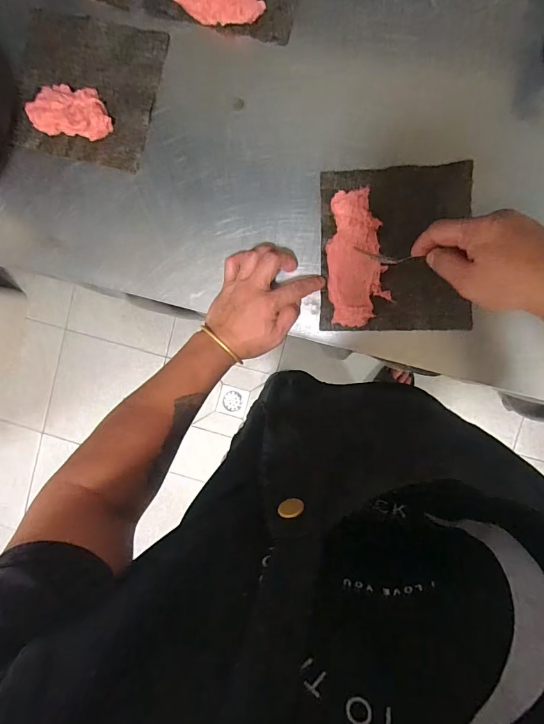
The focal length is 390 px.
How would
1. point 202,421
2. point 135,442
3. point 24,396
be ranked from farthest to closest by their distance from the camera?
point 24,396
point 202,421
point 135,442

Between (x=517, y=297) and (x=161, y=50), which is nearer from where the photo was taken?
(x=517, y=297)

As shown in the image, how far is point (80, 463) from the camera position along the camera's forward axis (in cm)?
34.6

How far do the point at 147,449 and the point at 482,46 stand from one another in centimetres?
59.5

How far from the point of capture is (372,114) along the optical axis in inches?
19.33

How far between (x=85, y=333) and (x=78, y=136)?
96.9cm

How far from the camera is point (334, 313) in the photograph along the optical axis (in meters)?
0.493

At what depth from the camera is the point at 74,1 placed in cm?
52.8

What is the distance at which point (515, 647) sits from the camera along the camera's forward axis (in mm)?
155

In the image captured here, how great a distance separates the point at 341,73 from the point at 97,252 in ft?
1.286

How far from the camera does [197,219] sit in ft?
1.712

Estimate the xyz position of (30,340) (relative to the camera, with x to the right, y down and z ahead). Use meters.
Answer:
(-0.897, -0.079, 1.463)

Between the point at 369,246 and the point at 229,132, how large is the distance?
23.3 cm

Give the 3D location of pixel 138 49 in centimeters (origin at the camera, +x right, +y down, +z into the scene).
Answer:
(-17.6, -41.3, 51.9)

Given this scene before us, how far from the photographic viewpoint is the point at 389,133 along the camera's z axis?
0.492m

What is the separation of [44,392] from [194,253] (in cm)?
121.2

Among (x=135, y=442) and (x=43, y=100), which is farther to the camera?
(x=43, y=100)

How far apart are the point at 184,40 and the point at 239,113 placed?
0.406 feet

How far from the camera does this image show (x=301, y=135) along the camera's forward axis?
19.55 inches

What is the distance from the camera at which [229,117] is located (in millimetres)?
504

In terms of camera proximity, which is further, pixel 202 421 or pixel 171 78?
pixel 202 421

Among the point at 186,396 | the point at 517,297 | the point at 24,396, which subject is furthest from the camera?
the point at 24,396

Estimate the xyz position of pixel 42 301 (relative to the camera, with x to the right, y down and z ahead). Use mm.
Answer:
(-825, -219, 1414)
